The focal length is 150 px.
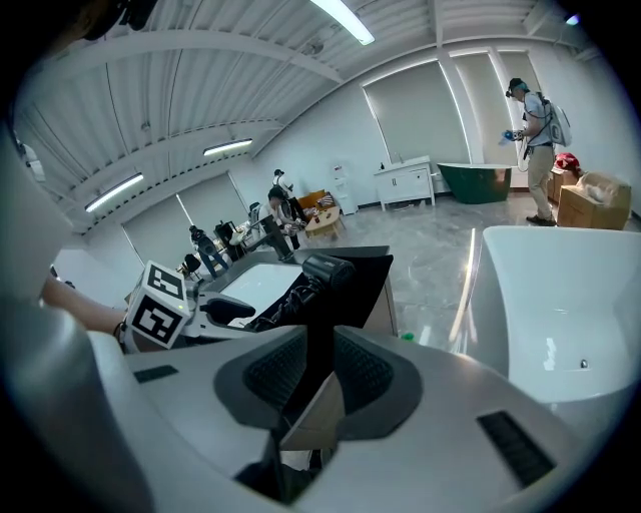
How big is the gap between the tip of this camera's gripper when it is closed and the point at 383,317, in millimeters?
389

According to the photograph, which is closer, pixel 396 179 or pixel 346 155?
pixel 396 179

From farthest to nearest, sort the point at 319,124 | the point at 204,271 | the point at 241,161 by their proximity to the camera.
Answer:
the point at 241,161 → the point at 204,271 → the point at 319,124

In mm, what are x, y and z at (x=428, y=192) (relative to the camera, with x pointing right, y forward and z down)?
(1876, 2184, -1048)

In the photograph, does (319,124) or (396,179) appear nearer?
(396,179)

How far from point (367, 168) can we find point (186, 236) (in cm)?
504.4

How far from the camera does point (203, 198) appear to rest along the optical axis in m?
3.66

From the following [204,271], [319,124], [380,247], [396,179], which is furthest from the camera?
[204,271]

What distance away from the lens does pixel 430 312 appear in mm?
885

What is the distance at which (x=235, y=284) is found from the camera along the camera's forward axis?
24.39 inches

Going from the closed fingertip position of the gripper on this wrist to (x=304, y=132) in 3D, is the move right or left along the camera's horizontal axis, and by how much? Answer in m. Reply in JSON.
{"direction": "left", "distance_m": 0.374}

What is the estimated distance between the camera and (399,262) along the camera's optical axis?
4.811ft

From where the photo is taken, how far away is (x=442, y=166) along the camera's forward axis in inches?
71.37

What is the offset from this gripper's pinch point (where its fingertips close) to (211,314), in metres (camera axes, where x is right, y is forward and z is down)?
(-0.185, 0.115, 0.055)

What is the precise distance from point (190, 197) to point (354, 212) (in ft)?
15.10

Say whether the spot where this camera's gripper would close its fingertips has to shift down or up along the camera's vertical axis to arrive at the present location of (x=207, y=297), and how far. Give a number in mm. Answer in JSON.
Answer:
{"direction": "down", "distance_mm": 26}

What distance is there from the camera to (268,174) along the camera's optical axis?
4.46 meters

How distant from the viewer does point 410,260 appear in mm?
1418

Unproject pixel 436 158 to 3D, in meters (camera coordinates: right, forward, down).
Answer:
(2.181, 2.133, -1.775)

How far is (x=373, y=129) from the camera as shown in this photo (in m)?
2.43

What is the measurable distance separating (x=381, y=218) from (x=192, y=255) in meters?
4.87

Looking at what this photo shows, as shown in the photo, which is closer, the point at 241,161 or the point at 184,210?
the point at 184,210

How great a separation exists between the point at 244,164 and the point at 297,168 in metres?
2.16

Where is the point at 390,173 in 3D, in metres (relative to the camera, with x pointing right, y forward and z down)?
(1.250, 2.370, -1.420)

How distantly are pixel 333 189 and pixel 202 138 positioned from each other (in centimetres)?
319.8

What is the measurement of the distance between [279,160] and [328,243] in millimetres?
3231

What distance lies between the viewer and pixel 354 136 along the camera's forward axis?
8.826 ft
